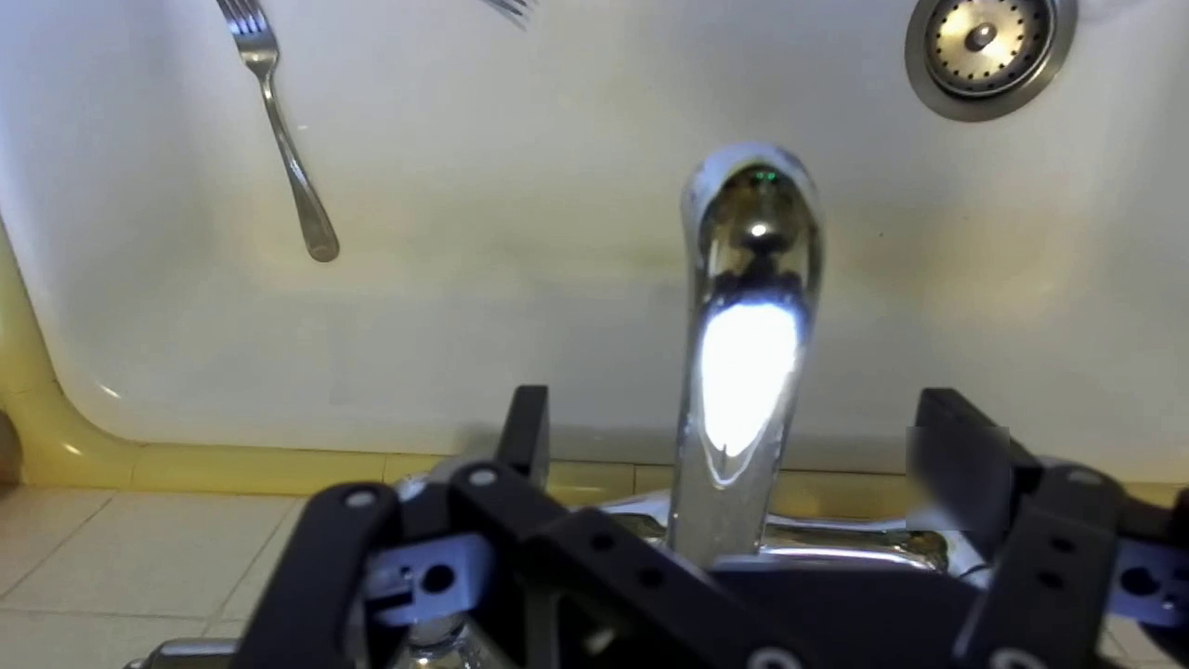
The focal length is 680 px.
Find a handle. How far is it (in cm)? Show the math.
Pixel: (320, 238)
Opposite edges: (261, 91), (328, 260)
Size in pixels = sqrt((328 - 261)^2 + (260 - 91)^2) = 182 px
Physical size: about 12.7 cm
Distance = focal length * physical size / size in pixels = 680 * 12.7 / 182 = 47.5 cm
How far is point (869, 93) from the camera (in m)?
0.481
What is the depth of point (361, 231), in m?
0.526
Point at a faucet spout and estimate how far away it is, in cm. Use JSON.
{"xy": [749, 198], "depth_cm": 13.9}
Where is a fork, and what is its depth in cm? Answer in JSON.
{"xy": [266, 57], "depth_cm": 47.1}
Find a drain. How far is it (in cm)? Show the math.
Pixel: (985, 45)
Opposite edges: (906, 60), (1063, 60)
Size in pixels = 1063 - 906 = 157 px
Physical size: about 10.8 cm
Distance = focal length * physical size / size in pixels = 680 * 10.8 / 157 = 46.8 cm
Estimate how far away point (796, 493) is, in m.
0.415
